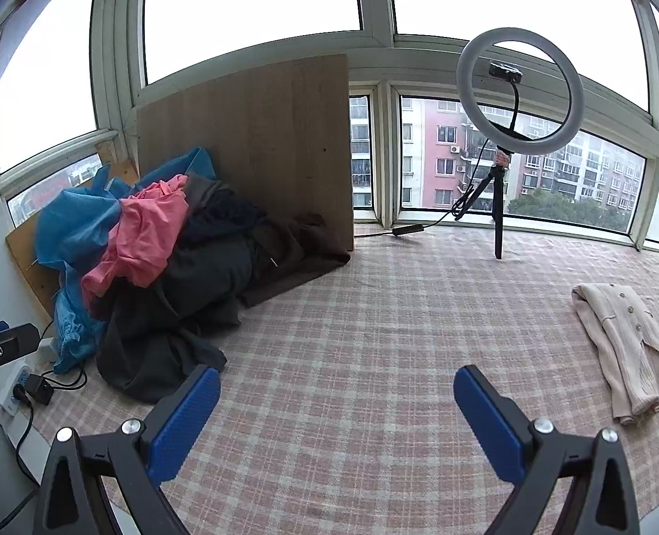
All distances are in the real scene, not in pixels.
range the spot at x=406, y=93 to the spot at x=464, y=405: 0.61 m
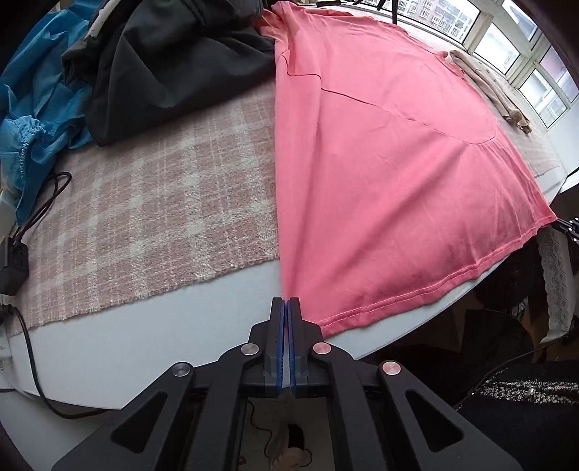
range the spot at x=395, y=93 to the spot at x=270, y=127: 0.16 m
